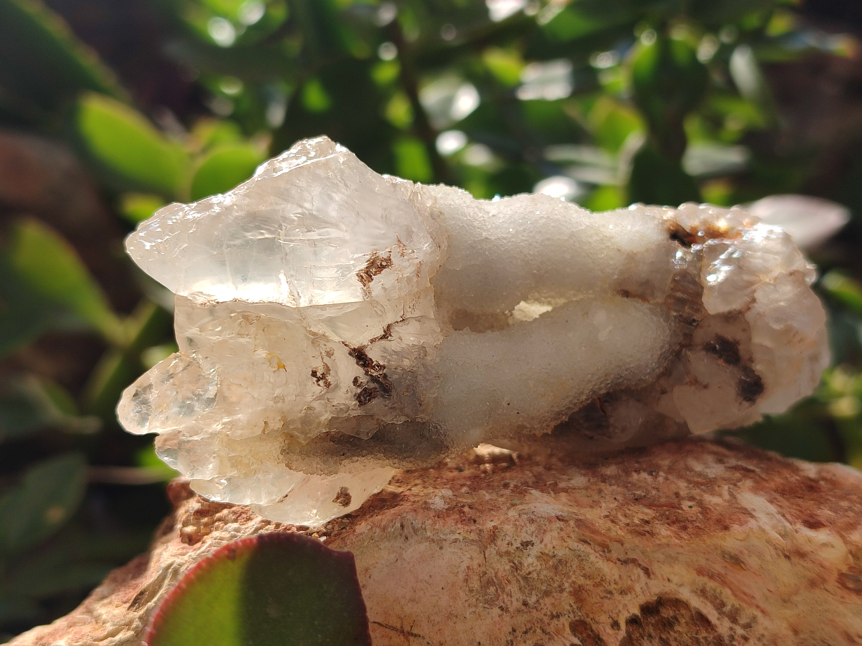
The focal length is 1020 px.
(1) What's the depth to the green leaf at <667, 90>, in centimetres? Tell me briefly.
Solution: Estimated at 24 cm.
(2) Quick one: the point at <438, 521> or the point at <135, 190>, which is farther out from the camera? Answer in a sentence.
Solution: The point at <135, 190> is further away.
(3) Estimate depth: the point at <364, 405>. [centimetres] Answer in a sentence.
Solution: I'd say 15 cm.
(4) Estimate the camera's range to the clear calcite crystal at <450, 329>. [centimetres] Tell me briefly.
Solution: Roughly 16 cm.
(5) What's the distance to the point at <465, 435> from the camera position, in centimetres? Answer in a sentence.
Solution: I'd say 15 cm.
